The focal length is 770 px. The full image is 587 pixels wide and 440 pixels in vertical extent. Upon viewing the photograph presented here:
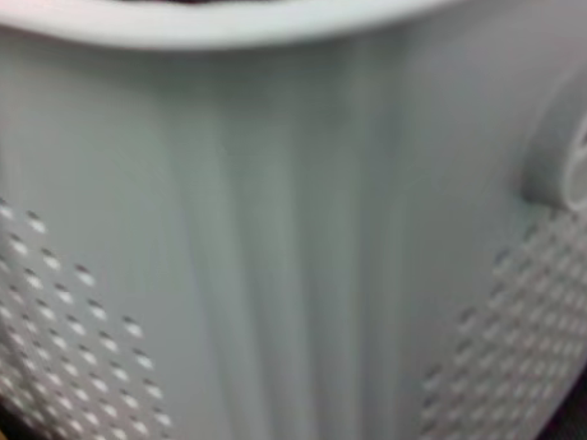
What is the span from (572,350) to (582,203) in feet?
0.31

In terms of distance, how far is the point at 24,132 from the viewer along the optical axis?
0.437 feet

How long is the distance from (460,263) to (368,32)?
65mm

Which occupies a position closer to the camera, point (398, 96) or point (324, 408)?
point (398, 96)

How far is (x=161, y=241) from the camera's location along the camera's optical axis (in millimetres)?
131

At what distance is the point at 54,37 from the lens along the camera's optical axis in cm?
10.9

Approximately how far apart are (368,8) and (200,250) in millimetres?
52

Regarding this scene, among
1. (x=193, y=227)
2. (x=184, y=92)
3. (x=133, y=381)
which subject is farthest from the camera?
(x=133, y=381)

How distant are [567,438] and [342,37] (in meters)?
0.20

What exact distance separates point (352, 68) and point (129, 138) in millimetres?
37

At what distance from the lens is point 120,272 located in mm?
145

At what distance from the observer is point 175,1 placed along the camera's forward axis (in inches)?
4.22

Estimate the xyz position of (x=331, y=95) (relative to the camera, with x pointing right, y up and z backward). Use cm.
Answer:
(0.5, 1.7, -10.4)

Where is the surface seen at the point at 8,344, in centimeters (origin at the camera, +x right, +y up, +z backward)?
(-7.7, -3.4, -21.0)

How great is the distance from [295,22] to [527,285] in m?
0.11

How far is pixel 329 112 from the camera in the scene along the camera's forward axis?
4.20 inches

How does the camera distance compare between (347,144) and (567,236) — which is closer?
(347,144)

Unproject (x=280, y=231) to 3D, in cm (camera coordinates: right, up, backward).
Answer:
(-0.2, -0.2, -12.1)

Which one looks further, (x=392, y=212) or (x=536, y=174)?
(x=536, y=174)

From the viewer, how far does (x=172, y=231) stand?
0.13m

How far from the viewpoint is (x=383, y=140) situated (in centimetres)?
11.5

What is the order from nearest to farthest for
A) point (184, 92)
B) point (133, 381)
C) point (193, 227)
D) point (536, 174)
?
1. point (184, 92)
2. point (193, 227)
3. point (536, 174)
4. point (133, 381)

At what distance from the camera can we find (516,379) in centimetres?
20.3
